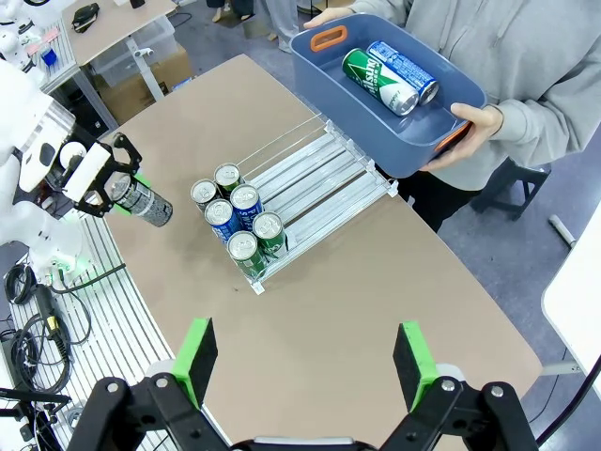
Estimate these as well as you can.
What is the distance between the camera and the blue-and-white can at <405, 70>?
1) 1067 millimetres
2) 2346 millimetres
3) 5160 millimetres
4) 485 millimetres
4
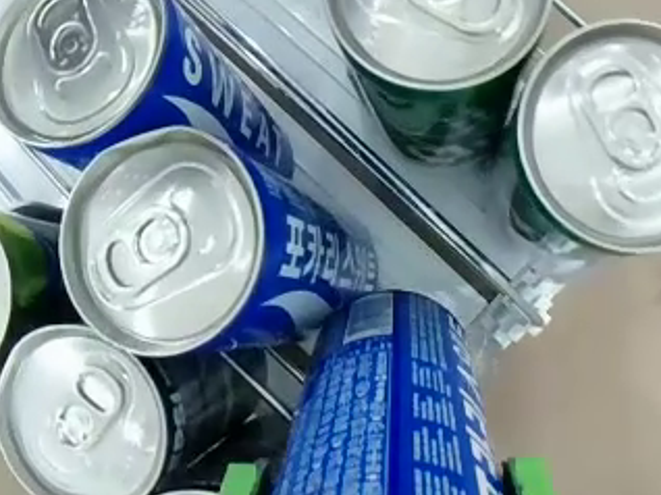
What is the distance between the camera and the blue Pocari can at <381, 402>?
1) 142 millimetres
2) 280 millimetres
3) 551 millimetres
1
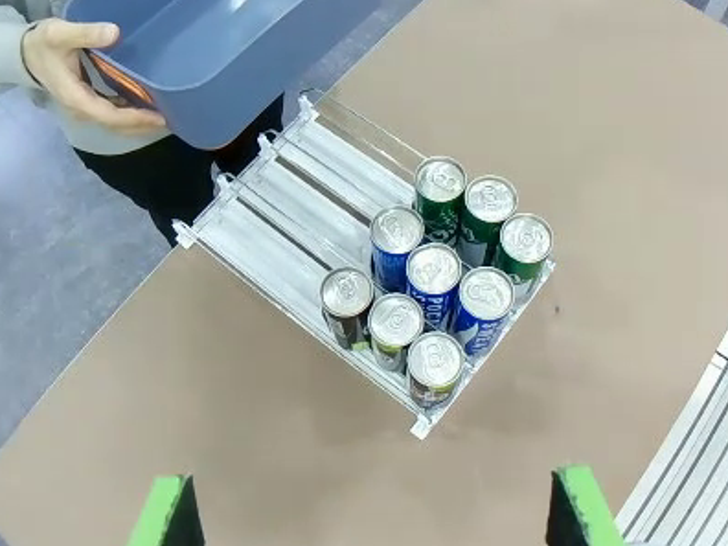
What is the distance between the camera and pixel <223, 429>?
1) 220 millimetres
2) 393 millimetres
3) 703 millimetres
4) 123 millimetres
3
